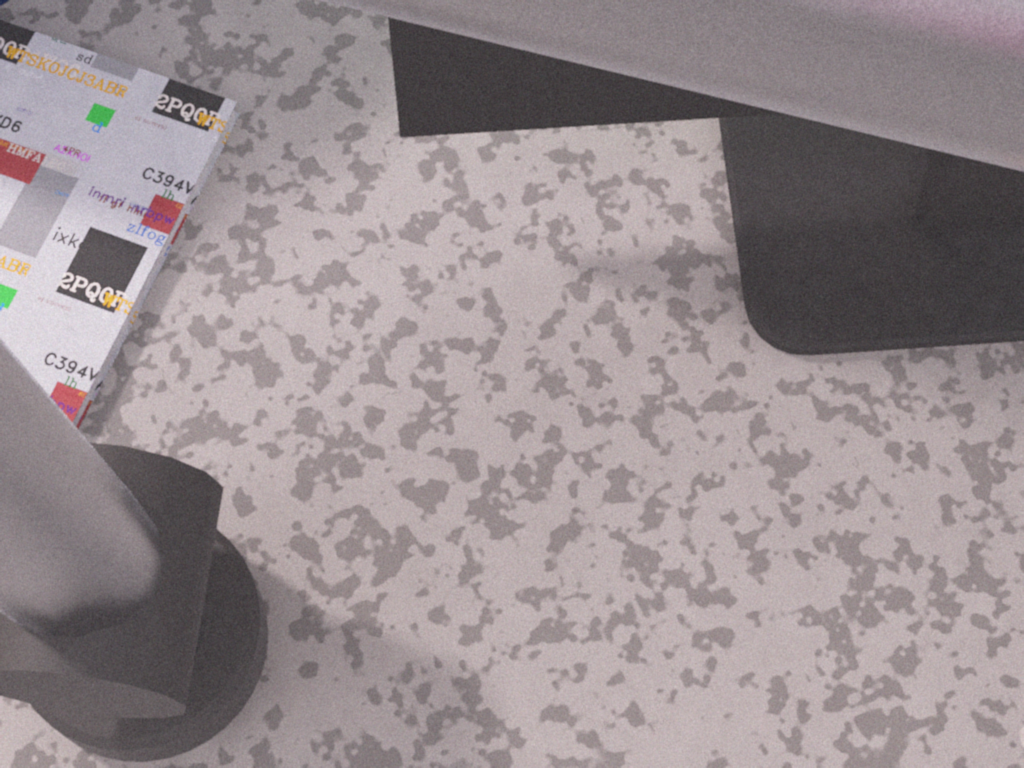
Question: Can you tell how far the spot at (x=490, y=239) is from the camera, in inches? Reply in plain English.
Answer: From the viewpoint of this photo, the spot at (x=490, y=239) is 31 in away.

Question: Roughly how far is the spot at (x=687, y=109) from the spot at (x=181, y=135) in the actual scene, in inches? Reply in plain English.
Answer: The distance separating the spot at (x=687, y=109) and the spot at (x=181, y=135) is roughly 9 in.

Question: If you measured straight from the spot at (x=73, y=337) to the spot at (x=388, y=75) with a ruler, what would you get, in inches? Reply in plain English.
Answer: The distance of the spot at (x=73, y=337) from the spot at (x=388, y=75) is about 8 in.

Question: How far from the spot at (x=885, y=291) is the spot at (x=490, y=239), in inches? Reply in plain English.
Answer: From the spot at (x=490, y=239) to the spot at (x=885, y=291) it is 7 in.

